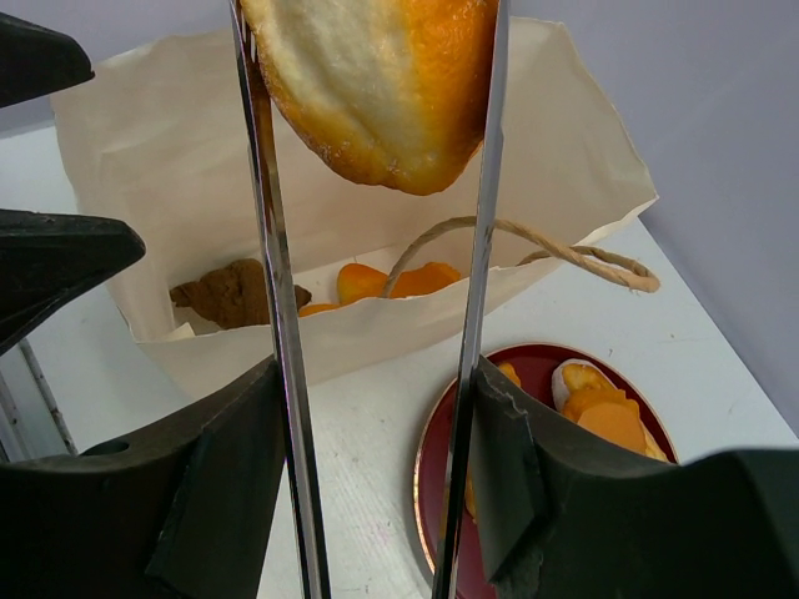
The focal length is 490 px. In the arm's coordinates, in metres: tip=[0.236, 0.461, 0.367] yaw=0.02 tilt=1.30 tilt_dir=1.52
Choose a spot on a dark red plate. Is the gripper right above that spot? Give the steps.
Dark red plate: pixel (533, 361)
Where the gripper would land: (303, 464)
Error right in the image ~ 0.242 m
Error up in the image ~ 0.118 m
Image right, in the arm's axes = (cos(yaw), sin(yaw)) = (cos(0.02), sin(0.02)) = (1.000, 0.020)
Image up, in the arm's axes = (-sin(yaw), cos(yaw)) = (-0.020, 1.000)
Move = error right * image right + error up * image up = 0.242 * (1.000, 0.020) + 0.118 * (-0.020, 1.000) = (0.240, 0.123) m
Goal = tip + move = (0.236, 0.461) + (0.240, 0.123) = (0.476, 0.584) m
Length of the move = sqrt(0.240**2 + 0.123**2) = 0.270 m
Lined up (within 0.02 m)? 0.270 >= 0.02, so no
